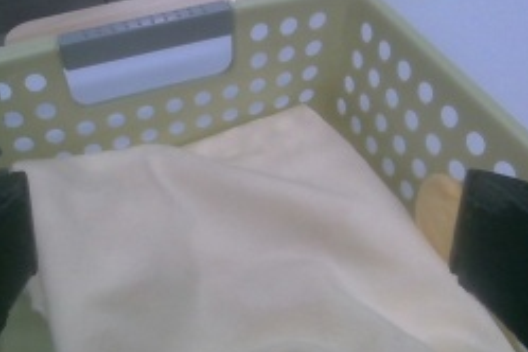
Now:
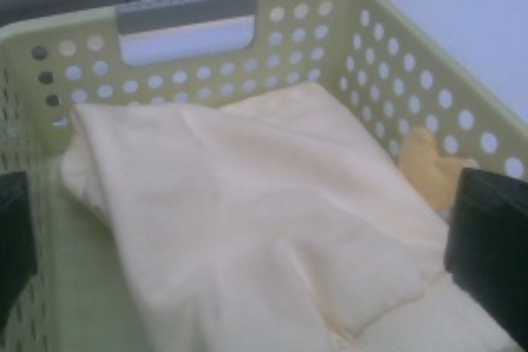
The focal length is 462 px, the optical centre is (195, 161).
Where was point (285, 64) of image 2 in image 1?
[271, 88]
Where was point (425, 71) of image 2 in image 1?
[446, 104]
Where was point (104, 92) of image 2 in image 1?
[54, 137]
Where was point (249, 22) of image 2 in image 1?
[225, 43]
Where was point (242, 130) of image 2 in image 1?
[223, 179]
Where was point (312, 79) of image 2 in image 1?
[304, 101]
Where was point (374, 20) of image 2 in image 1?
[377, 35]
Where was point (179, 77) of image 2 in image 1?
[144, 112]
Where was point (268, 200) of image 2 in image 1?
[257, 278]
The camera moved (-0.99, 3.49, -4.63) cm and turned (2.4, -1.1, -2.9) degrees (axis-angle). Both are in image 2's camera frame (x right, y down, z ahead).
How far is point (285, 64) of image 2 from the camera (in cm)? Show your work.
In image 1: (271, 88)
Lens distortion: small
With the camera's turn undone = (271, 88) rotated by (-2.4, 1.1, 2.9) degrees = (283, 112)
Shift in y = 112 - 64 = 48 px
Pixels from centre = 112 - 161 = -49 px
Depth = (focal length × move down - pixels from centre × move ahead) / shift = (462 × 3.49 - (-49) × (-4.63)) / 48 = (1612.38 - 226.87) / 48 = 1385.51 / 48 = 28.9 cm
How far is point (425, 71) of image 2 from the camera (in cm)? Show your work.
In image 1: (446, 104)
Lens distortion: small
With the camera's turn undone = (446, 104) rotated by (-2.4, 1.1, 2.9) degrees = (459, 136)
Shift in y = 136 - 71 = 65 px
Pixels from centre = 136 - 161 = -25 px
Depth = (focal length × move down - pixels from centre × move ahead) / shift = (462 × 3.49 - (-25) × (-4.63)) / 65 = (1612.38 - 115.75) / 65 = 1496.63 / 65 = 23.0 cm
